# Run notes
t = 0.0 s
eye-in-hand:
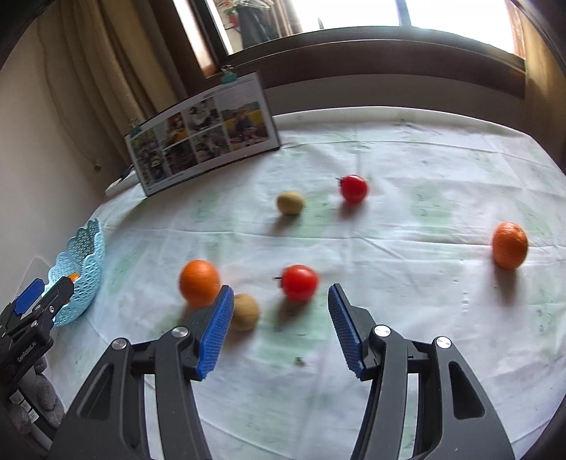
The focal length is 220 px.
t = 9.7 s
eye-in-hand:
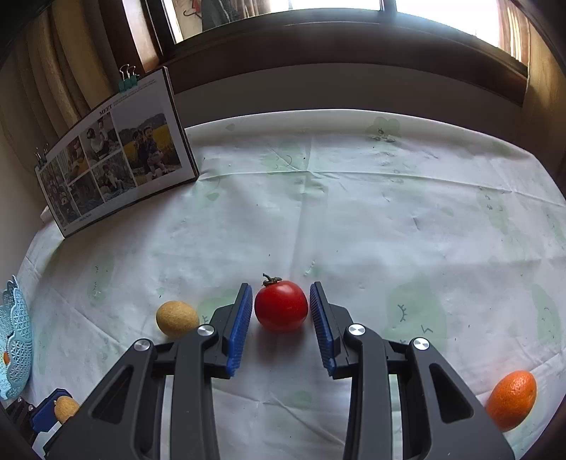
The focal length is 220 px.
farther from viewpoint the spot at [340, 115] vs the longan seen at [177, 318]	spot at [340, 115]
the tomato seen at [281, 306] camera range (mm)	104
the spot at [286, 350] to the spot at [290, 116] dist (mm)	255
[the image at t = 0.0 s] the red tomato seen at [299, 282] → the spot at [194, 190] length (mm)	263
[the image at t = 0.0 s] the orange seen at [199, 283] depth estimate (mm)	156
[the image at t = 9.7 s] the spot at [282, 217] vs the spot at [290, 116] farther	spot at [290, 116]
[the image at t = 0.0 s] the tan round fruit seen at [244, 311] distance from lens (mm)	140
